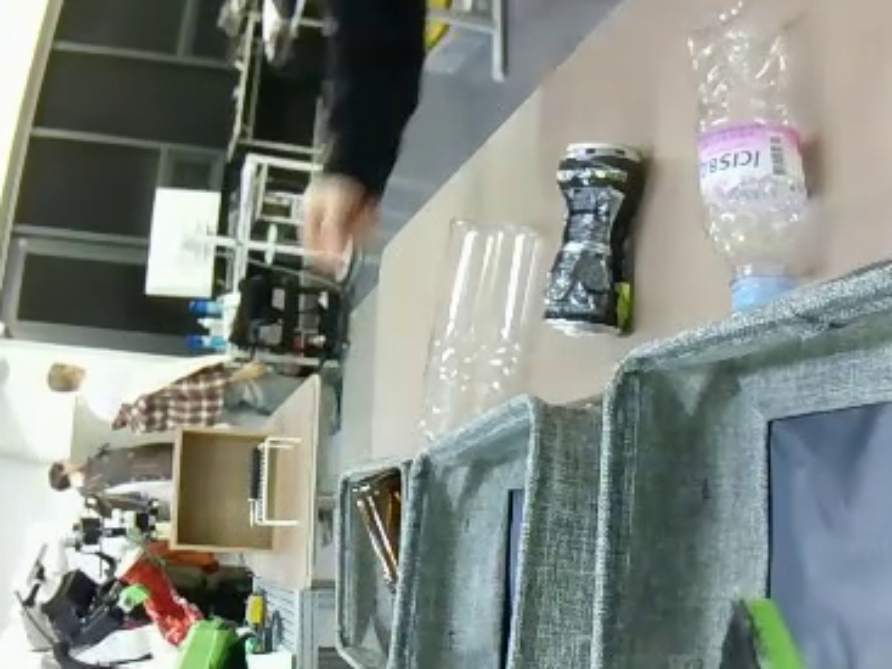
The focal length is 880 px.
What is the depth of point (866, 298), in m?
0.294
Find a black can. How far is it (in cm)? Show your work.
Pixel: (591, 234)
Opposite edges: (587, 328), (604, 147)
Span in pixels = sqrt((604 - 587)^2 + (328 - 147)^2) = 182 px
True span ≈ 12.4 cm
Depth = focal length * true span / span in pixels = 880 * 12.4 / 182 = 60.0 cm
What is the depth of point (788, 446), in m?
0.428
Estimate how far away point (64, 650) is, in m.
1.033
